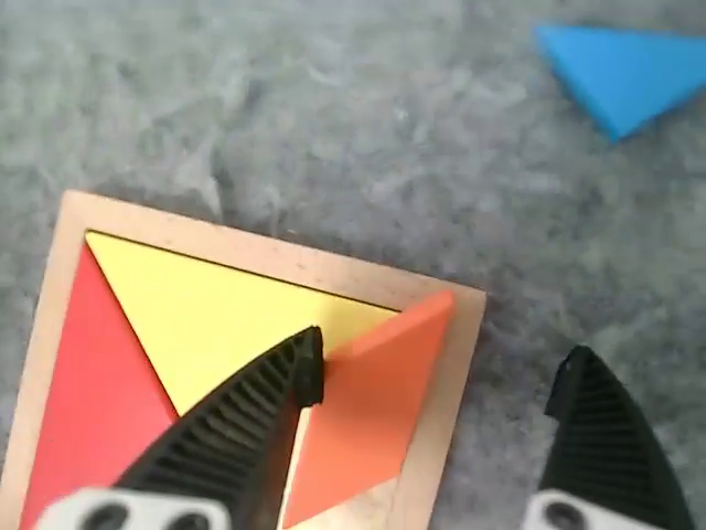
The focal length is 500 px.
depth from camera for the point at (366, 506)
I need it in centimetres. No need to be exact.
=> 13 centimetres
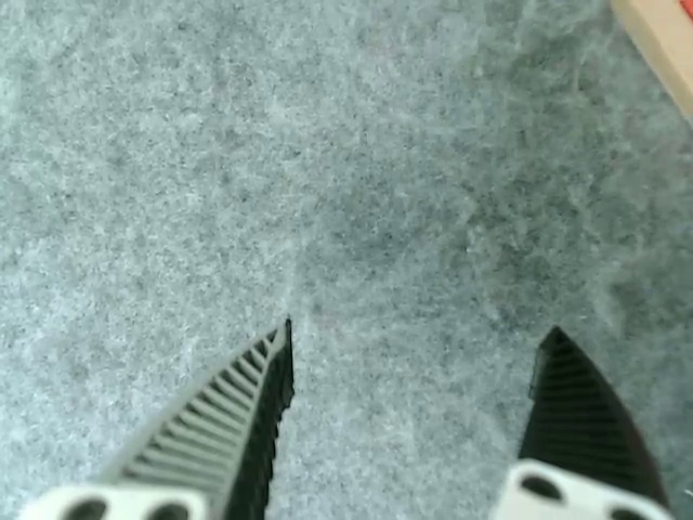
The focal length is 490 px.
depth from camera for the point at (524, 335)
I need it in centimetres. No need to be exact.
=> 15 centimetres
